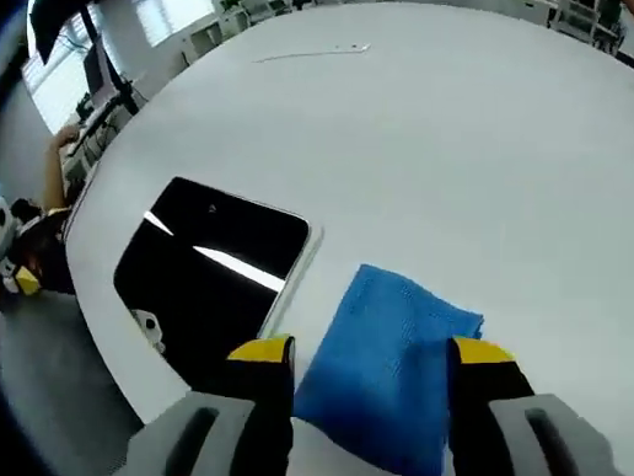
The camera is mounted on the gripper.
1. Can you see a blue cleaning cloth? Return a boolean.
true
2. Tell me the distance from the viewpoint to point (181, 108). Measure in cm. Leave out the unit.
45.9
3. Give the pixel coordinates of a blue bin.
no blue bin in view
